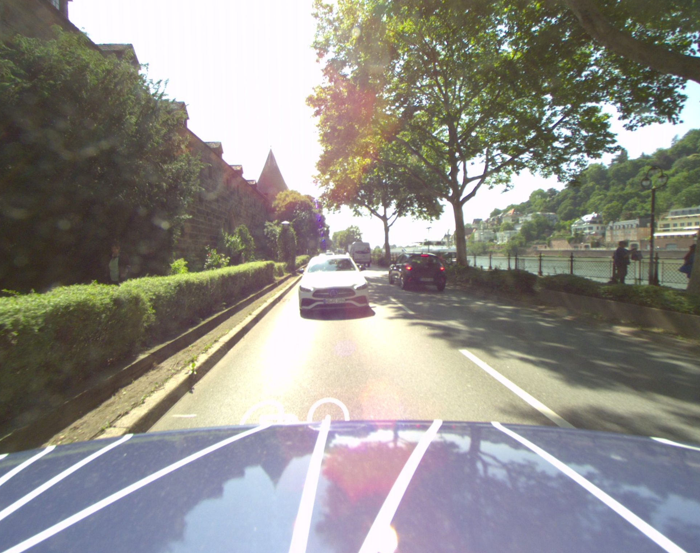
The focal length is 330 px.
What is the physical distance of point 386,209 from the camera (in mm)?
42364

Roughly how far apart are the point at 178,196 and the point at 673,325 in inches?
478

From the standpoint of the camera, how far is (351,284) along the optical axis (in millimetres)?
8838

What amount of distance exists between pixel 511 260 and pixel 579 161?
756 centimetres

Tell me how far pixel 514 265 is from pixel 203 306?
21.2 metres

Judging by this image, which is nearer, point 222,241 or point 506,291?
point 506,291

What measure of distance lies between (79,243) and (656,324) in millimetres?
12828

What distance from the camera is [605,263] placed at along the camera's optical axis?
14870mm

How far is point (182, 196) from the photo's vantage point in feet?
32.4

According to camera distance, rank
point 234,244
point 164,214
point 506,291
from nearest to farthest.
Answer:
point 164,214 < point 506,291 < point 234,244

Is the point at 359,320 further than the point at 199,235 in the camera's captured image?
No

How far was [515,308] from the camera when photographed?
32.8 ft

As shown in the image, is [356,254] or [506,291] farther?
[356,254]

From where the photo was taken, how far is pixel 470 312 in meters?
9.19

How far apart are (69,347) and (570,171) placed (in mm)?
26749

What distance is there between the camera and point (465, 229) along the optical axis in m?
20.9

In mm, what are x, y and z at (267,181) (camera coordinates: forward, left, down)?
(58232, 15210, -17218)

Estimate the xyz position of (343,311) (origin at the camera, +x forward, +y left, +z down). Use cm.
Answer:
(913, 22, 95)

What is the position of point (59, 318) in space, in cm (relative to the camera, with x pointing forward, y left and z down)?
(280, 262, 38)

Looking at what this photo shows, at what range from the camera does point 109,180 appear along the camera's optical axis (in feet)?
21.7

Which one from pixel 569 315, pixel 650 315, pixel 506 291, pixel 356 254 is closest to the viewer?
pixel 650 315

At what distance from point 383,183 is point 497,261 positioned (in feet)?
55.4

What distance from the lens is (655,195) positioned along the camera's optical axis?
1030 cm
